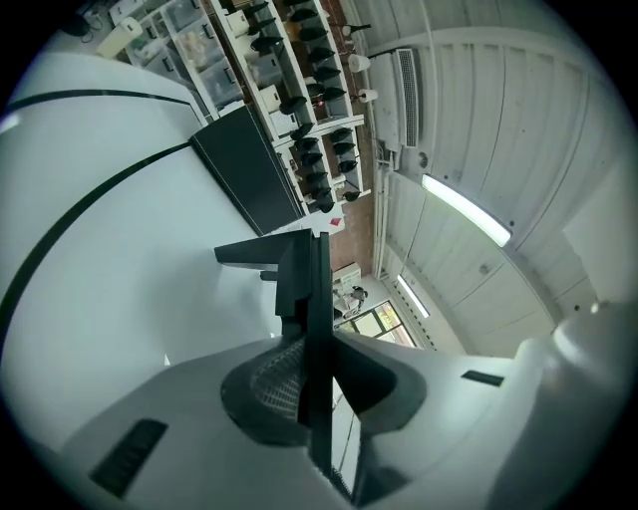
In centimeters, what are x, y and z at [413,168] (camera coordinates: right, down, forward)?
(163.3, -153.2, 212.9)

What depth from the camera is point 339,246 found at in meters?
4.084

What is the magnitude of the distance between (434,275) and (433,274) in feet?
0.131

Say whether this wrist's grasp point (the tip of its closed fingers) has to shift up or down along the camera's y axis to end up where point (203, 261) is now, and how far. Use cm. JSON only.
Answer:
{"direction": "up", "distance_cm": 5.0}

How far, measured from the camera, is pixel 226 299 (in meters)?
0.127

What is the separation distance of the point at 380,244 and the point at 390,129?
2.779 meters

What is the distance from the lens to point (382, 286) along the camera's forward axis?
5.183 m

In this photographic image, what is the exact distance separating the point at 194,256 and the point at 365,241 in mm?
4446

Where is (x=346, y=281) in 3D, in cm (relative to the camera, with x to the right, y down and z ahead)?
(94.7, 81.6, 501.2)

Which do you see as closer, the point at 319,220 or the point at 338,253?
the point at 319,220

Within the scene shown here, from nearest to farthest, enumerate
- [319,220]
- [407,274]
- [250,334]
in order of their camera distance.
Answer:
[250,334]
[319,220]
[407,274]

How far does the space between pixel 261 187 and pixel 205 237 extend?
13.3 centimetres

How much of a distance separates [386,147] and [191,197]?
9.492ft

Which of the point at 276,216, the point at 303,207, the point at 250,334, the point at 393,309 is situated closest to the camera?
the point at 250,334

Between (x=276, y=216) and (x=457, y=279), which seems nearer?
(x=276, y=216)

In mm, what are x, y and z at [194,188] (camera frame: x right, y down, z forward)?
(-134, -75, 128)

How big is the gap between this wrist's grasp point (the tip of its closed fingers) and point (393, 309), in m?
5.530

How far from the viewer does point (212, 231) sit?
0.144 meters

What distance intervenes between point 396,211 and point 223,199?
375.2cm

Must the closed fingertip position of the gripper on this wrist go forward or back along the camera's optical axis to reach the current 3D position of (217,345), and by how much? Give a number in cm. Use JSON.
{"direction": "back", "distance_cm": 2.0}

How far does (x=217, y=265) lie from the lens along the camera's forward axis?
133 millimetres

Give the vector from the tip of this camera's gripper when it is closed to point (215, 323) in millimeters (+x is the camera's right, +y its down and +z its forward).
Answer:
(-88, -2, -11)

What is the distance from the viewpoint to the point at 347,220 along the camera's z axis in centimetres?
348.9

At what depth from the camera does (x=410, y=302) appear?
4.278 meters

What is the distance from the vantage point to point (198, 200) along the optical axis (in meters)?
0.131

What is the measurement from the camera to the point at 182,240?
9.5 cm

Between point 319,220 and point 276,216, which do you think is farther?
point 319,220
